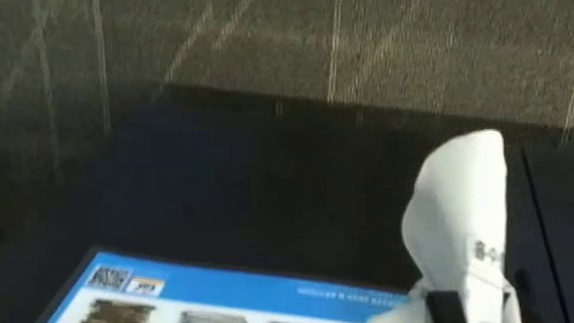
Query: Estimate the distance that separates the spot at pixel (21, 123) and the tissue near (456, 204). I need it in centimeters. Reply in plain English.
Result: Somewhere around 99 cm.
Query: Which would the camera see as farther away: the tissue near (456, 204) or the spot at pixel (21, 123)? Reply in plain English.
Result: The spot at pixel (21, 123), it's more distant.
Query: What depth does the camera see the spot at pixel (100, 70) at, in centimeters? Reply in plain English.
Result: It's roughly 101 cm from the lens.
Query: Which of the spot at pixel (428, 211) and the spot at pixel (119, 47) is at the front, depth-wise? Reply in plain English.
Result: It looks like the spot at pixel (428, 211) is nearer.
Query: what depth is the spot at pixel (215, 134) at
I need it in centimeters. Reply in plain English.
Result: The camera is 84 cm from the spot at pixel (215, 134).
Query: Between the spot at pixel (259, 184) and the spot at pixel (471, 227), which is nearer the lens? Reply in plain English.
Result: The spot at pixel (471, 227) is in front.
Query: What's the as-the-crow-flies distance from the spot at pixel (215, 134) to the spot at pixel (119, 47), in centimeters? Reply in plain English.
Result: Just about 23 cm.
